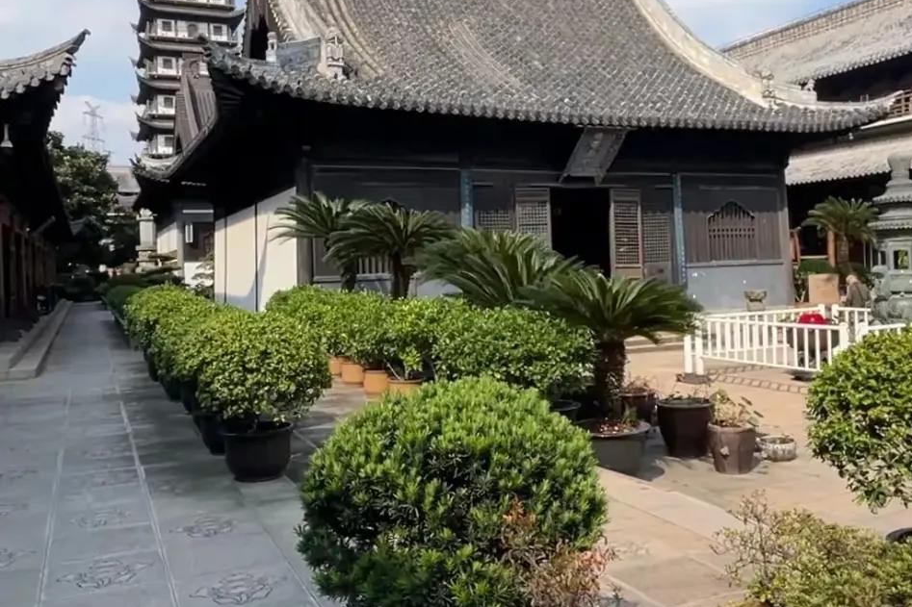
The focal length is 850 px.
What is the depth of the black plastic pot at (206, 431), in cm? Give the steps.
Edges: (200, 411), (220, 456)
Real span: about 39.9 cm
Span in the image = sqrt((220 - 200)^2 + (456 - 411)^2) = 49 px
Distance = focal length * real span / span in the image = 850 * 39.9 / 49 = 692.1 cm
